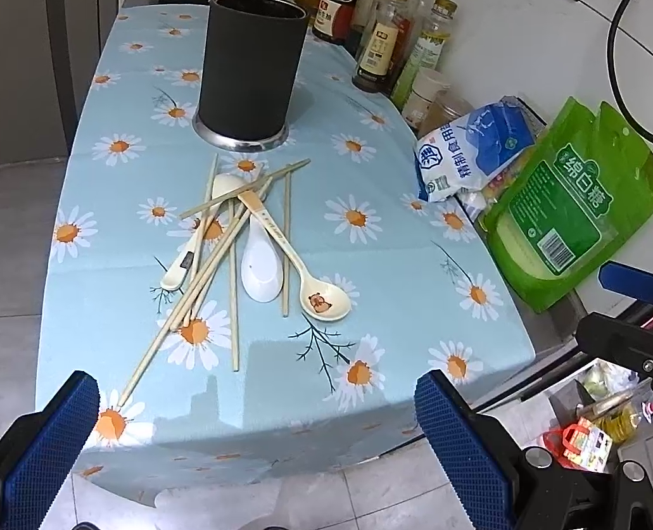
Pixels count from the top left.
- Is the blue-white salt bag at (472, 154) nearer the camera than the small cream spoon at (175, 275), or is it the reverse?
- The small cream spoon
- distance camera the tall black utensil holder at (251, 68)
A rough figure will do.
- 0.36 m
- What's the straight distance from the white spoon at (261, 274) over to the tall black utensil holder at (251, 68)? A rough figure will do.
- 0.21 m
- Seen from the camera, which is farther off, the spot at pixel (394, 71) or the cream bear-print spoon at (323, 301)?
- The spot at pixel (394, 71)
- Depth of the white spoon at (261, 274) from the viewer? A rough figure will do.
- 0.32 m
